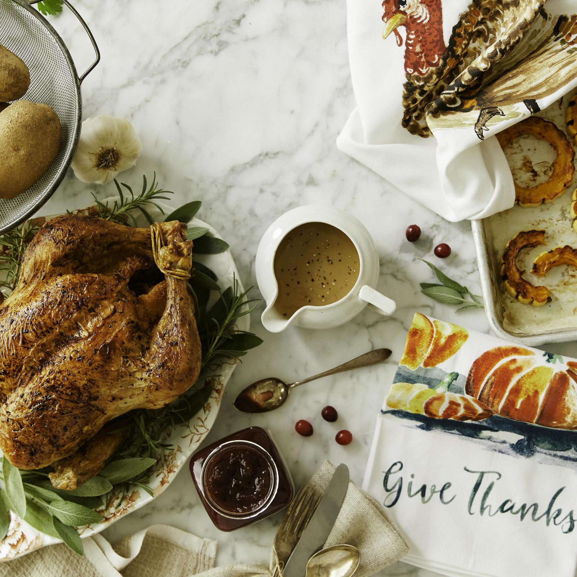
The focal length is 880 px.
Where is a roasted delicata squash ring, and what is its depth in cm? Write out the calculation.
Location: (557, 167)
Edges: (533, 116), (551, 199)
Size in the image = √((551 - 533)² + (199 - 116)²) = 85 px
True size ≈ 7.5 cm
Depth = focal length · true size / size in the image = 880 · 7.5 / 85 = 77.6 cm
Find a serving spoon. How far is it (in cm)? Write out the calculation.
Location: (281, 390)
Edges: (233, 406), (390, 350)
Size in the image = √((390 - 233)² + (406 - 350)²) = 167 px
True size ≈ 15.1 cm
Depth = focal length · true size / size in the image = 880 · 15.1 / 167 = 79.6 cm
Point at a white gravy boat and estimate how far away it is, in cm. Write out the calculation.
Location: (337, 307)
Edges: (258, 249), (395, 303)
Size in the image = √((395 - 258)² + (303 - 249)²) = 147 px
True size ≈ 12.5 cm
Depth = focal length · true size / size in the image = 880 · 12.5 / 147 = 74.8 cm
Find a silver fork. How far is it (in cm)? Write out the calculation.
Location: (294, 524)
Edges: (274, 573), (310, 488)
Size in the image = √((310 - 274)² + (573 - 488)²) = 92 px
True size ≈ 8.0 cm
Depth = focal length · true size / size in the image = 880 · 8.0 / 92 = 76.5 cm
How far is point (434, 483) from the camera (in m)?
0.791
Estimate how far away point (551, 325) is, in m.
0.776
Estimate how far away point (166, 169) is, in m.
0.829
